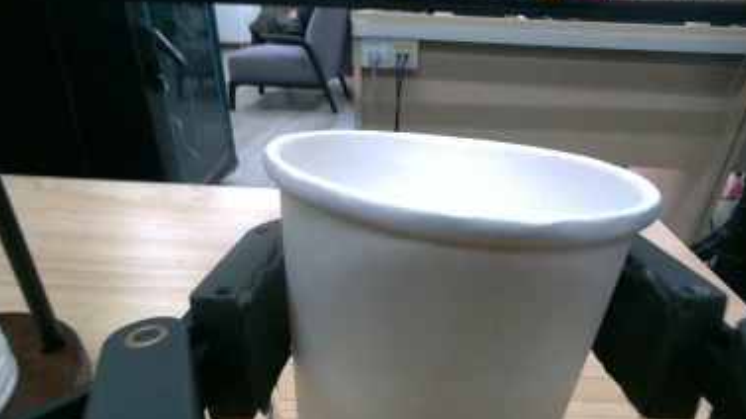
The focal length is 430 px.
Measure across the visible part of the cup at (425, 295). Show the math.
Real span ≈ 5.1 cm
Endpoints: (289, 295), (610, 295)
Apparent span = 610 - 289 = 321 px
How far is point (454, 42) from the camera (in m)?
1.263
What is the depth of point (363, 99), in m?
1.347
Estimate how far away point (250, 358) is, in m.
0.069
